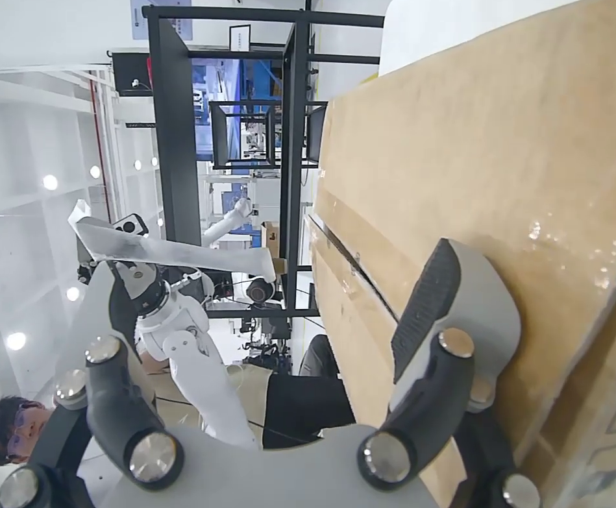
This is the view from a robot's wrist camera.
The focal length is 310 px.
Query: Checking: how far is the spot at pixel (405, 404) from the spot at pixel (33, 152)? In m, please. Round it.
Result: 5.36m
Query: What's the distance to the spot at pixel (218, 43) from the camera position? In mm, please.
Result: 3223mm
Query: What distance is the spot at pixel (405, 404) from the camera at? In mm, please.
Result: 71mm
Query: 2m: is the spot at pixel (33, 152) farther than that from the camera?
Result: Yes
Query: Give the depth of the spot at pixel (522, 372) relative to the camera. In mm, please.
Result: 81mm
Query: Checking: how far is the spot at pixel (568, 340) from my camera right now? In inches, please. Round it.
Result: 3in
